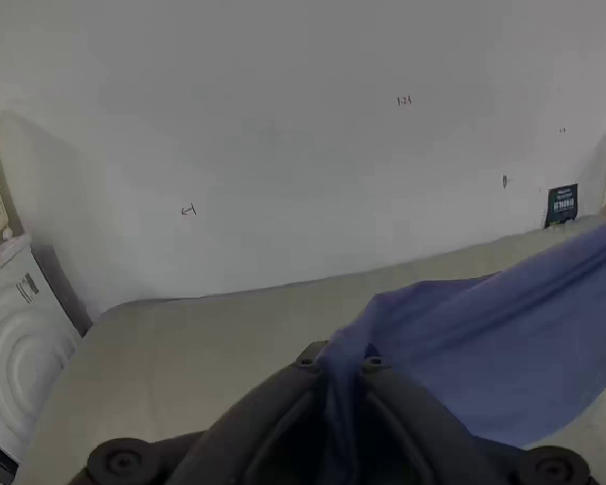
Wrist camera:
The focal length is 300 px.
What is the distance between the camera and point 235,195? Its depth is about 81.3 cm.
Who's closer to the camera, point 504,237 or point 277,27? point 277,27
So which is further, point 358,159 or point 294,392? It's point 358,159.
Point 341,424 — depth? Somewhere near 9.0 cm.
